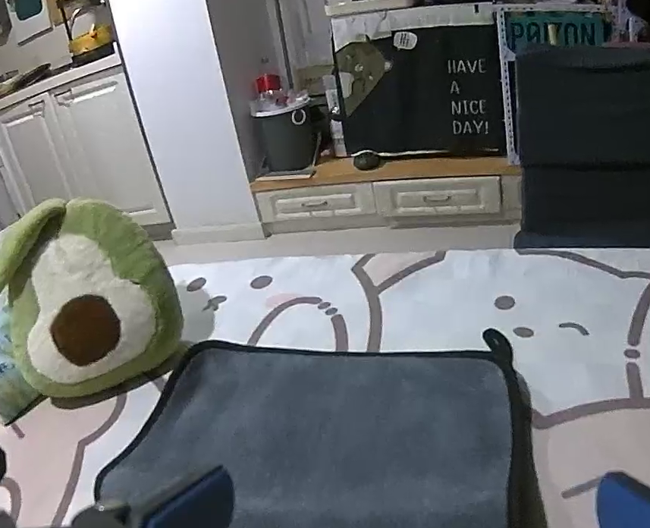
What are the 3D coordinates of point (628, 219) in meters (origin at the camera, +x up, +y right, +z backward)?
(0.115, 0.661, -1.118)

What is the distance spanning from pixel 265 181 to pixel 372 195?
455 millimetres

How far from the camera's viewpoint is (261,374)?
471 millimetres

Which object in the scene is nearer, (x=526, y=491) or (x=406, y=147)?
(x=526, y=491)

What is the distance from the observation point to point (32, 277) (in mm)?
487

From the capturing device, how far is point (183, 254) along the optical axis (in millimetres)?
2478

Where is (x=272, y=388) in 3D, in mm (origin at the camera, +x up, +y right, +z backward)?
(-100, -44, -453)

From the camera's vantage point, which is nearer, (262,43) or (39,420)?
(39,420)

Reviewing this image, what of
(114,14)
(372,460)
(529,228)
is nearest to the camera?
(372,460)

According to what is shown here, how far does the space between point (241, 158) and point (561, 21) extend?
1322 millimetres

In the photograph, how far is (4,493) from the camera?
0.42m

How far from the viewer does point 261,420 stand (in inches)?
16.66

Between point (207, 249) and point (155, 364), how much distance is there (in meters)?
1.97

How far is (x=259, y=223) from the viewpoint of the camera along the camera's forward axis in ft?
7.88

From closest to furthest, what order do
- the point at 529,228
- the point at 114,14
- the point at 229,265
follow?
the point at 229,265
the point at 529,228
the point at 114,14

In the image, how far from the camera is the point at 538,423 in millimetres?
372

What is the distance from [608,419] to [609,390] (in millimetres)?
31

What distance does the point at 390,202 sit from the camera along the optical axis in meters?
2.19

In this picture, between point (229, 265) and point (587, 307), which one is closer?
point (587, 307)

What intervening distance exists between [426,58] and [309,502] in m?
1.88

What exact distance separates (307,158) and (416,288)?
181.6 cm

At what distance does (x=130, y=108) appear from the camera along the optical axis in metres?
2.27

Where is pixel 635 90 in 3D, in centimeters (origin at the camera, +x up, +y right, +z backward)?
(36.8, 59.6, -96.5)
